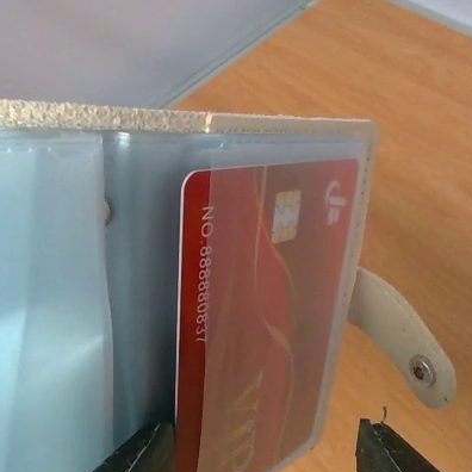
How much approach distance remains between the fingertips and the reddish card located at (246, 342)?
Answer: 0.9 cm
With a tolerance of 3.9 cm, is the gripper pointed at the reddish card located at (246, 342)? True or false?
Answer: true
